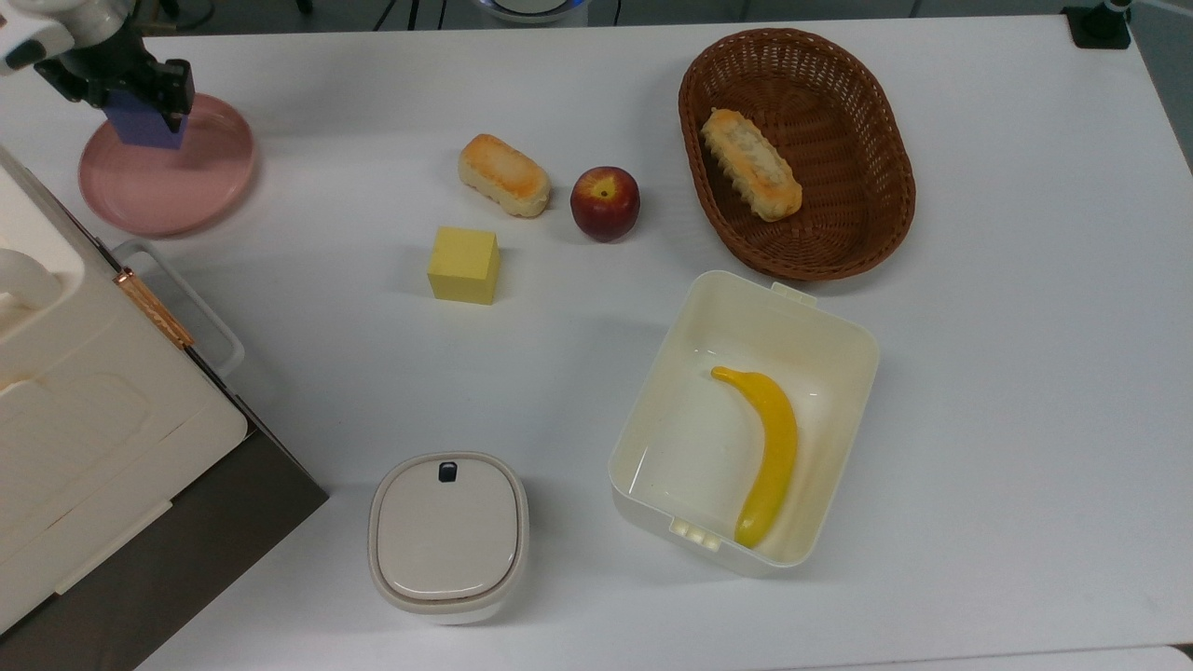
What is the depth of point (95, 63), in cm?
75.0
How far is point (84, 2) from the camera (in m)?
0.68
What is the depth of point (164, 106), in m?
0.85
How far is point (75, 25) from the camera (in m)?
0.70
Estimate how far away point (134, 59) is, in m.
0.78
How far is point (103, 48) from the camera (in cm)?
74.1
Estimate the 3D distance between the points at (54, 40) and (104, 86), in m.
0.13
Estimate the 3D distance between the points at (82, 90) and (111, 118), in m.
0.04
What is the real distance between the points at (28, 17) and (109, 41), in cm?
6.6
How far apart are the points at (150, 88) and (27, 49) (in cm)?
15.1
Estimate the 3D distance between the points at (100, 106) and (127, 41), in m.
0.13
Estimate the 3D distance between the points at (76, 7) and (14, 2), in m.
0.04
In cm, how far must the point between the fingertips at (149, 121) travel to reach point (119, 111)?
2.9
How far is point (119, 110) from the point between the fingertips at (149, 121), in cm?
3.0
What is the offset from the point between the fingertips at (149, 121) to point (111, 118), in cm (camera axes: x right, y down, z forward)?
-2.9, 0.3, -2.2
